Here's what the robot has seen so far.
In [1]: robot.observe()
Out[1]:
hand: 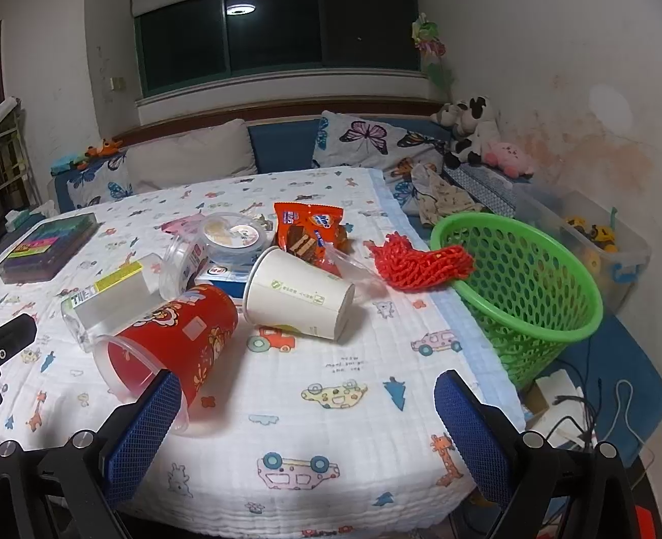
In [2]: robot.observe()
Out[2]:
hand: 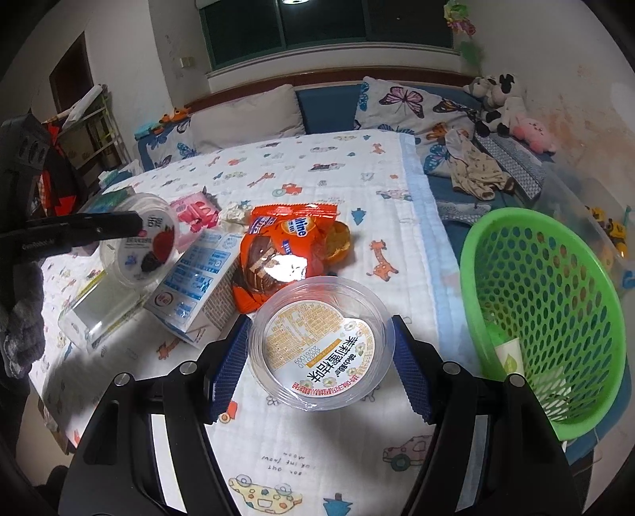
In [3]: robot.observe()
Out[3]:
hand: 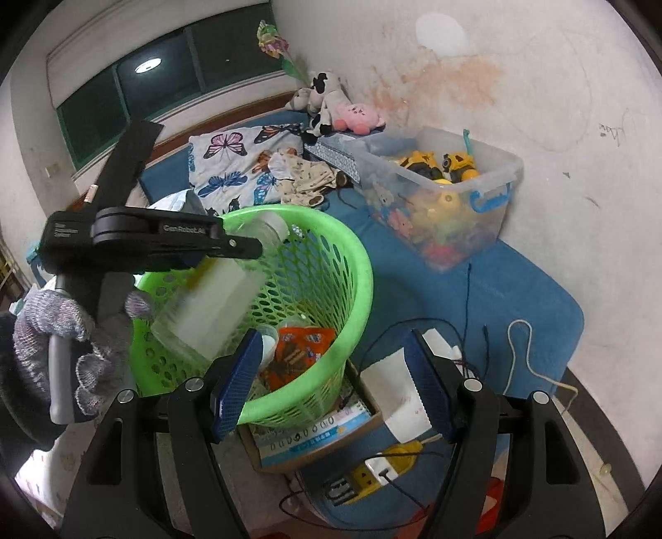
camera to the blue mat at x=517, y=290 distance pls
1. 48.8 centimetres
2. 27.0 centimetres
1
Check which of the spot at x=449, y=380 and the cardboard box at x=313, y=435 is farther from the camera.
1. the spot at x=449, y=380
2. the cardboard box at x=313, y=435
2
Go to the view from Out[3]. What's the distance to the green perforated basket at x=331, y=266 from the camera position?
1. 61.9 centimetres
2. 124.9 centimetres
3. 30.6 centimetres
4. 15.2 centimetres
3
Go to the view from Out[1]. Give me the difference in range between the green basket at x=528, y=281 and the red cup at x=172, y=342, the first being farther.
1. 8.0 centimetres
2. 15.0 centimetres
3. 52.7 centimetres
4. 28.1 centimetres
4
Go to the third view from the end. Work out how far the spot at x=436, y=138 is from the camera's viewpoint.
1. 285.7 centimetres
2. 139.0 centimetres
2
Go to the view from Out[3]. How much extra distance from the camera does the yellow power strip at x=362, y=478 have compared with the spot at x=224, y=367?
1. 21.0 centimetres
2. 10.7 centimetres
1
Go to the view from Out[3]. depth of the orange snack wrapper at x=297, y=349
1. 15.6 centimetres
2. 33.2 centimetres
2
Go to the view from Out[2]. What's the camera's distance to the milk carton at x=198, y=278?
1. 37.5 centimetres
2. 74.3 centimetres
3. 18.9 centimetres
3
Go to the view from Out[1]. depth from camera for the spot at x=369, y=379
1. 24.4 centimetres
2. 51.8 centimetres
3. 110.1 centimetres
1
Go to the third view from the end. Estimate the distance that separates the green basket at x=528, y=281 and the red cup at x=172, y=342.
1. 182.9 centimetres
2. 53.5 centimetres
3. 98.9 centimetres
2
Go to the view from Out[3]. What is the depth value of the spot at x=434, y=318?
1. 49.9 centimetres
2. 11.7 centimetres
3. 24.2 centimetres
1
